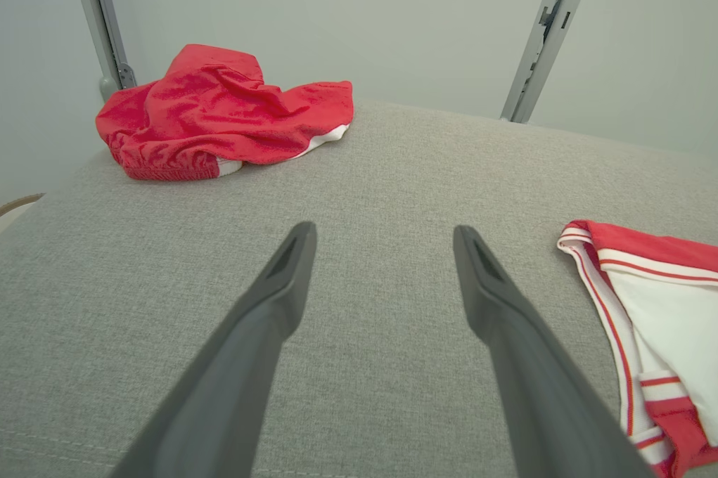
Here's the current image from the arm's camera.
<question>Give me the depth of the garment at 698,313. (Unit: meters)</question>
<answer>0.234m</answer>
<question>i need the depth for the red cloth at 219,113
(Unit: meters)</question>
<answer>0.341m</answer>
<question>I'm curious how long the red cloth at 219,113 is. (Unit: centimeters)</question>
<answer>27.2cm</answer>
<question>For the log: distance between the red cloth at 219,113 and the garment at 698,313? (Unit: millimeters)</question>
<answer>434mm</answer>
